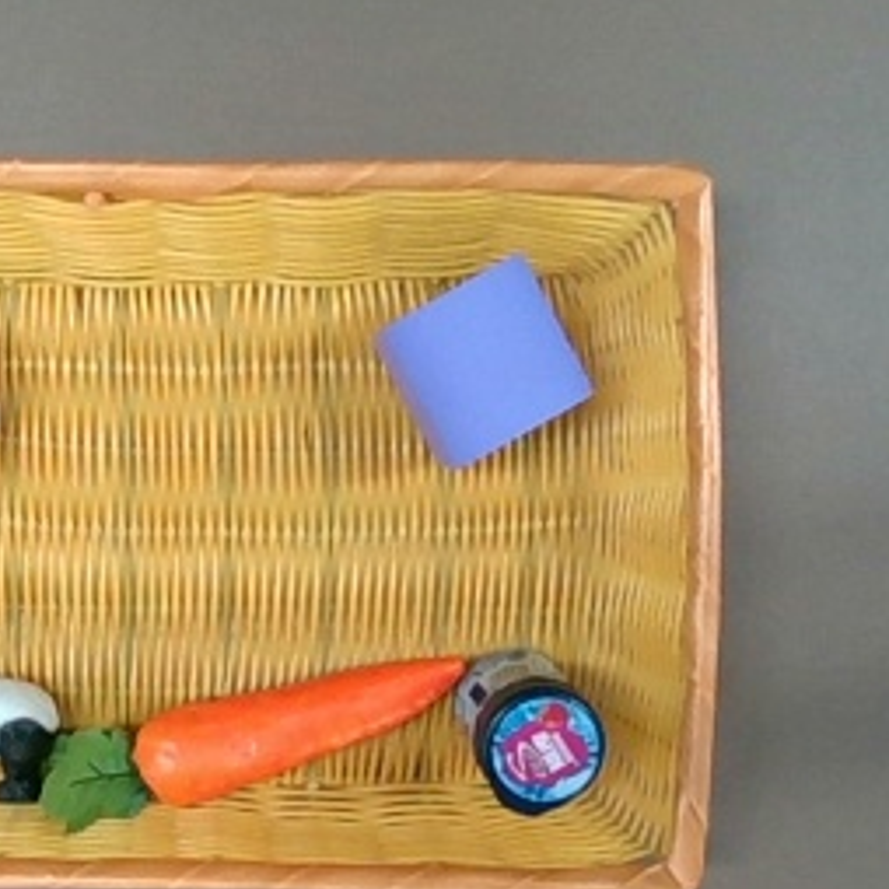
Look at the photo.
bigger irl out of the small jar and the basket near (208, 505): the basket
In camera directions, the basket near (208, 505) must be moved to the small jar near (537, 733) by 12.5 cm to the right, 9.2 cm down and 7.6 cm back.
